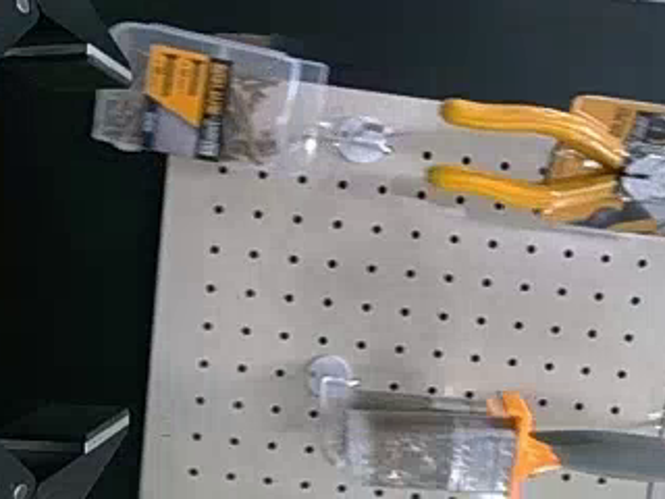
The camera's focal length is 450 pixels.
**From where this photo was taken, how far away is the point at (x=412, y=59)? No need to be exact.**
roughly 335 millimeters

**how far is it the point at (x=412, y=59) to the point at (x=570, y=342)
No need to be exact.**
roughly 250 millimeters

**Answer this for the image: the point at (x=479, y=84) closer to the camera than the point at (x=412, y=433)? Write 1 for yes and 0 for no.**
0

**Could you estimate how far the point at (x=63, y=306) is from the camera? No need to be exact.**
roughly 353 millimeters

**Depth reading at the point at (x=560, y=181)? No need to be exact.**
roughly 247 millimeters

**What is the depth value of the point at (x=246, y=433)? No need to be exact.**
roughly 354 millimeters

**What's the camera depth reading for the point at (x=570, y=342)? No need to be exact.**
roughly 346 millimeters

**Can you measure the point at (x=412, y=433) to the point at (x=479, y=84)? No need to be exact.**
roughly 253 millimeters

